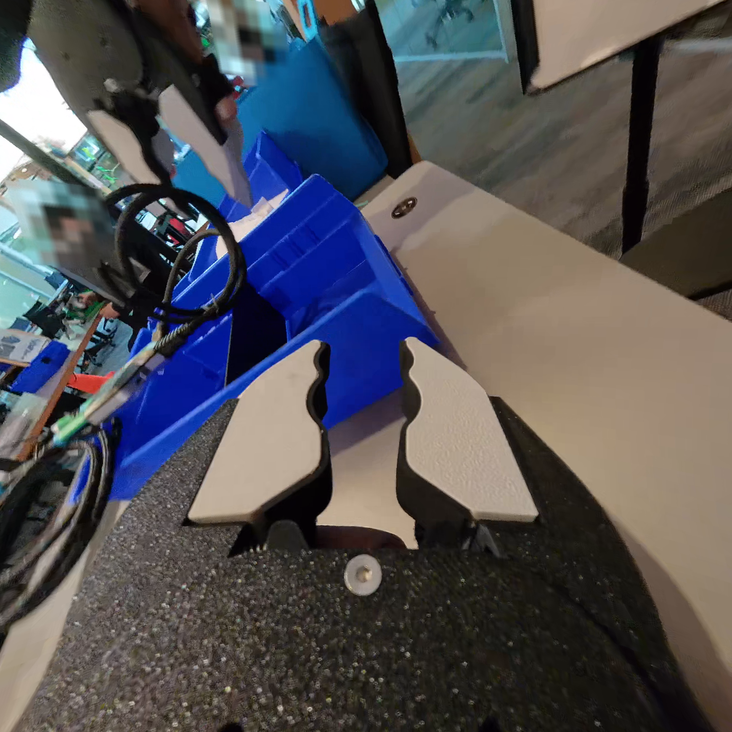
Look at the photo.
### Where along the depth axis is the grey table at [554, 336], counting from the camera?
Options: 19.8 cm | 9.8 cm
19.8 cm

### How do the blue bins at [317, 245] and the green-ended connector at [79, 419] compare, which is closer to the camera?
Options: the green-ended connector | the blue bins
the green-ended connector

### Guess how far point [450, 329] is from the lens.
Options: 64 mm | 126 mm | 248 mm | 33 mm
248 mm

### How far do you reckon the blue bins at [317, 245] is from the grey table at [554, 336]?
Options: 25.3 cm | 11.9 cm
25.3 cm

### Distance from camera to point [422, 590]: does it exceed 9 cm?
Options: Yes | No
No

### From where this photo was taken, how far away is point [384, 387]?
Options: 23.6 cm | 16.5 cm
23.6 cm

